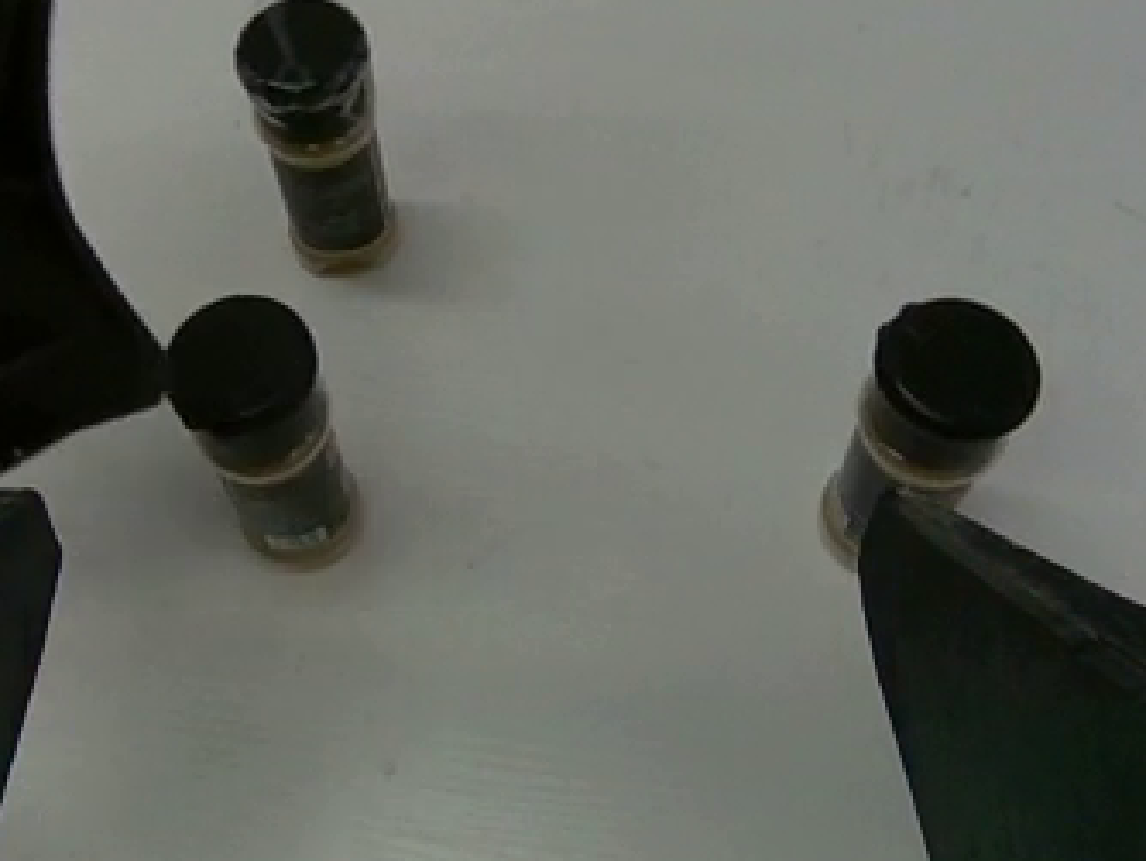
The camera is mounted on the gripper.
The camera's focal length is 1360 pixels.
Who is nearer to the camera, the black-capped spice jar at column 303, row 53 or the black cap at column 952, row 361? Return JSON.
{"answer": "black cap"}
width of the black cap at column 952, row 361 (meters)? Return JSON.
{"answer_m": 0.039}
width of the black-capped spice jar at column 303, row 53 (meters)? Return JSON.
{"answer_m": 0.034}
